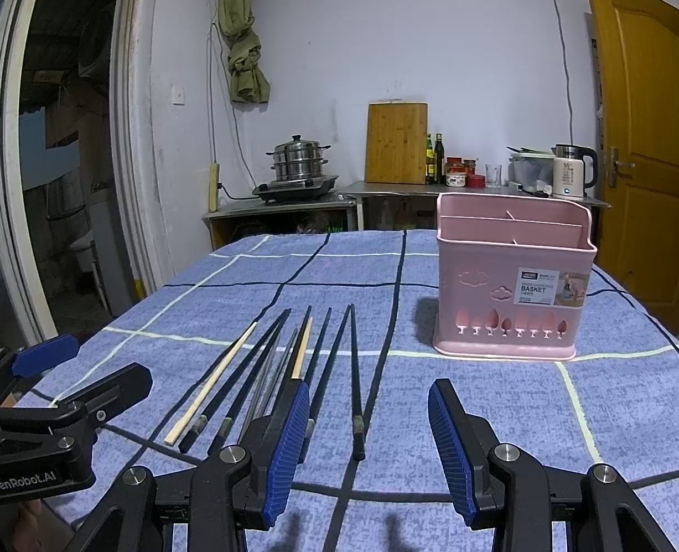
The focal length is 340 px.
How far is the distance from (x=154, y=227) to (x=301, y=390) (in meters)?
1.425

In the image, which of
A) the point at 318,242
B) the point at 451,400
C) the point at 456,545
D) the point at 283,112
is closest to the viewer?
the point at 451,400

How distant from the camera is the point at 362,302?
424 millimetres

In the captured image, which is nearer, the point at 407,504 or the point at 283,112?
the point at 407,504

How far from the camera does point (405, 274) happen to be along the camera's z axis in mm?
487

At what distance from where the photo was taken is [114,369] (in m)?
0.317

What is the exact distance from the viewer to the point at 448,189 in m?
1.450

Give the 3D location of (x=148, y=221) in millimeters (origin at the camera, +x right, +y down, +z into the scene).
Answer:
(-802, -241, 1256)

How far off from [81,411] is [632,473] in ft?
1.016

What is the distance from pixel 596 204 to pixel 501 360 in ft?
4.182

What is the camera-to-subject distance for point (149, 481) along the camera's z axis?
0.061 metres

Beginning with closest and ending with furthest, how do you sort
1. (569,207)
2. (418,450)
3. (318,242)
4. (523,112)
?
(418,450) < (569,207) < (318,242) < (523,112)

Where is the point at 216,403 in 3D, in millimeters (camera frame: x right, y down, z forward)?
(-107, 106, 263)

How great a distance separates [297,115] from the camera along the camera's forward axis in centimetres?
175.1

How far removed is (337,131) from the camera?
1.735 metres

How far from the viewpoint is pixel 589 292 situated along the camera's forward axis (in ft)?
1.243

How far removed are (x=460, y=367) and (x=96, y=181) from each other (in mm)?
2952

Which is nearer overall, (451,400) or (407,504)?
(451,400)

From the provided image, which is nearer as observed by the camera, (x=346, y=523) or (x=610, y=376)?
(x=346, y=523)

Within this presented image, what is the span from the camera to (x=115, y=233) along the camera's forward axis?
5.379 feet

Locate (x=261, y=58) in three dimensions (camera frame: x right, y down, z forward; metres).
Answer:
(-0.473, -1.273, 1.662)

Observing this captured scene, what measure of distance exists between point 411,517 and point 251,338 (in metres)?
0.266

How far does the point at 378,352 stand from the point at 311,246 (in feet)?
1.330
